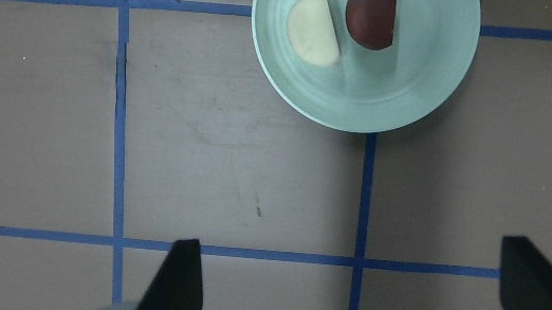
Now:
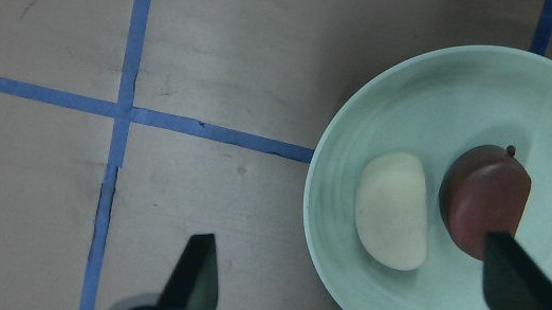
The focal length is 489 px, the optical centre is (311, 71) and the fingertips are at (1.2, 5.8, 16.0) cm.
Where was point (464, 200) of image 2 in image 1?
[356, 9]
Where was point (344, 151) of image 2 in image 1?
[277, 2]
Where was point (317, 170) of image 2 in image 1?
[258, 14]
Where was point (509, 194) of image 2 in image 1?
out of view
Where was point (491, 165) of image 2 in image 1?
out of view
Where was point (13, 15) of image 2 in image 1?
out of view
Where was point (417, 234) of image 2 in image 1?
[329, 38]
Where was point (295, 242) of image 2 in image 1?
[257, 77]
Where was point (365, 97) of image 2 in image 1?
out of view
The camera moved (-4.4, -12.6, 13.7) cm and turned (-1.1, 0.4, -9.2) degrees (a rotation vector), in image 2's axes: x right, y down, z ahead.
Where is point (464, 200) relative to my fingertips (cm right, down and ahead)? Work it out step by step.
Match in image 1: (356, 9)
Lens distortion: small
With the camera's turn undone = (356, 9) rotated by (1.1, -0.4, 9.2) degrees = (363, 7)
Shift in y = 7 − 200 = -193 px
Pixels from centre = 7 − 71 = -64 px
Depth = (focal length × move down − pixels from centre × move ahead) / shift = (489 × (-12.6) − (-64) × 13.7) / (-193) = (-6161.4 − (-876.8)) / (-193) = -5284.6 / (-193) = 27.4 cm
Right of the camera = (x − centre x) × depth / focal length = (464 − 311) × 27.4 / 489 = 8.6 cm
Down from the camera = (y − centre y) × depth / focal length = (200 − 71) × 27.4 / 489 = 7.2 cm
From the fingertips = (right, down, depth) − fingertips = (8.6, 7.2, 27.4) − (1.2, 5.8, 16.0) = (7.4, 1.4, 11.4) cm
Would the fingertips close on that exact spot? no
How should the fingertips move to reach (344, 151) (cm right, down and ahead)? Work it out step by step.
Match in image 1: (277, 2)
Lens distortion: small
With the camera's turn undone = (277, 2) rotated by (1.1, -0.4, 9.2) degrees = (286, -12)
Shift in y = -12 − 151 = -163 px
Pixels from centre = -12 − 71 = -83 px
Depth = (focal length × move down − pixels from centre × move ahead) / shift = (489 × (-12.6) − (-83) × 13.7) / (-163) = (-6161.4 − (-1137.1)) / (-163) = -5024.3 / (-163) = 30.8 cm
Right of the camera = (x − centre x) × depth / focal length = (344 − 311) × 30.8 / 489 = 2.1 cm
Down from the camera = (y − centre y) × depth / focal length = (151 − 71) × 30.8 / 489 = 5.0 cm
From the fingertips = (right, down, depth) − fingertips = (2.1, 5.0, 30.8) − (1.2, 5.8, 16.0) = (0.9, -0.8, 14.8) cm
Would the fingertips close on that exact spot? no
